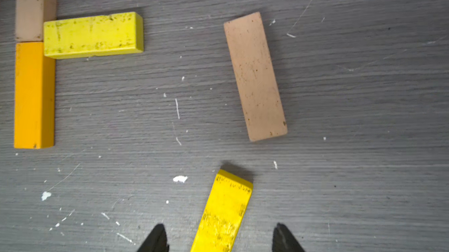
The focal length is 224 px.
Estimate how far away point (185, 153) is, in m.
0.196
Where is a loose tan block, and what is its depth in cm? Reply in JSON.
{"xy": [254, 77], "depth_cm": 17.1}
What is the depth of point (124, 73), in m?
0.207
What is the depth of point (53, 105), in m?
0.219
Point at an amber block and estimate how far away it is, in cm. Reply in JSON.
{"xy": [33, 96], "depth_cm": 20.7}
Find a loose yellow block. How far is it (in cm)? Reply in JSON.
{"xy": [229, 200], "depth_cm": 17.4}
